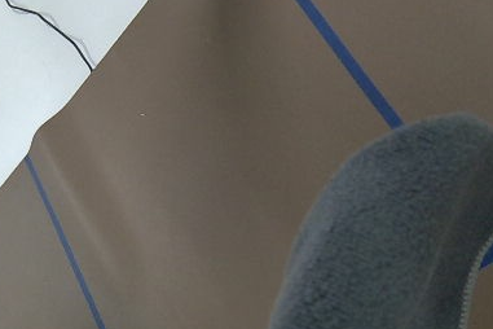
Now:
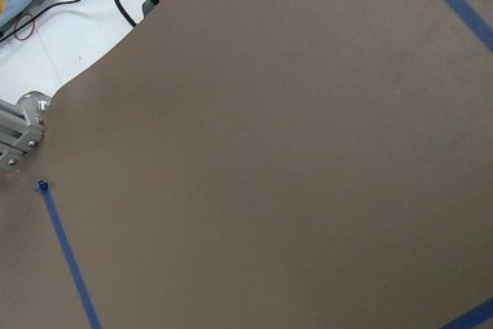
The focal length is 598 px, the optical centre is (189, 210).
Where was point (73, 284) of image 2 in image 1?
[328, 50]
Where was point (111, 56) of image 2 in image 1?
out of view
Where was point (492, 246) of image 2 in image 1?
out of view
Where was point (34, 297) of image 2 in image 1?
[277, 77]
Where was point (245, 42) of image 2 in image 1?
out of view
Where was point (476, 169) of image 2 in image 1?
out of view
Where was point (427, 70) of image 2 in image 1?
out of view
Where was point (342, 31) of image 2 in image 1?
out of view
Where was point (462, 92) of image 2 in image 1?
out of view
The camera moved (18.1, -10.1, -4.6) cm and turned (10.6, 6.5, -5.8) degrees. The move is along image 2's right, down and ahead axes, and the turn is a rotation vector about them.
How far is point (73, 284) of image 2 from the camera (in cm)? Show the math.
In image 1: (328, 50)
Lens distortion: small
Without the rotation = (328, 50) rotated by (-10.6, -6.5, 5.8) degrees = (264, 177)
Parallax in x = 264 - 73 = 191 px
Pixels from centre = 264 - 189 = 75 px
Depth = (focal length * move right - pixels from centre * move ahead) / parallax = (598 * 18.1 - 75 * (-4.6)) / 191 = (10823.8 - (-345)) / 191 = 11168.8 / 191 = 58.5 cm
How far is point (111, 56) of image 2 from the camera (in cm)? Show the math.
In image 1: out of view, so can't triangulate
Estimated depth: about 61.5 cm
